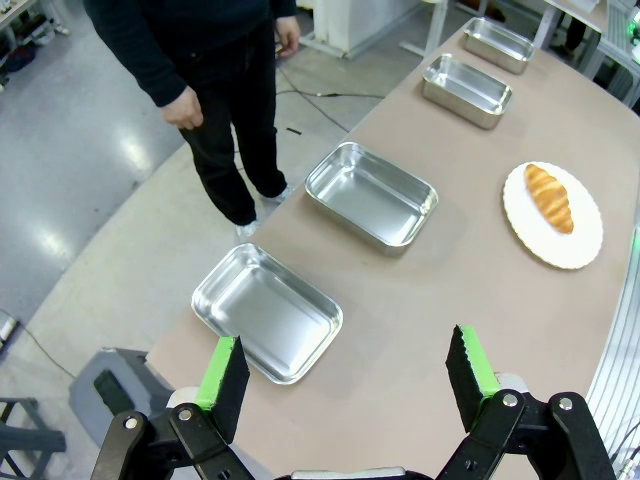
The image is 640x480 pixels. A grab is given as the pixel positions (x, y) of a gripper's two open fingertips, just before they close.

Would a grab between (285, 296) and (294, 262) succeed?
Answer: Yes

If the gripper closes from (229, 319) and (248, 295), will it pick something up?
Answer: No

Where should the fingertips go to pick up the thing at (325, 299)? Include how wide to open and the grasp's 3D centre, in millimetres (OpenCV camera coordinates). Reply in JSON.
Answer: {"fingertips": [[278, 291], [291, 260]], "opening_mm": 50, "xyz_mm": [-50, 44, 512]}

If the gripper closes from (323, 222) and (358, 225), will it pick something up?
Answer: No

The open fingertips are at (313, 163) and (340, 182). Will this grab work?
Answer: Yes

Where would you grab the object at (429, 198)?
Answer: [[332, 237], [349, 211]]

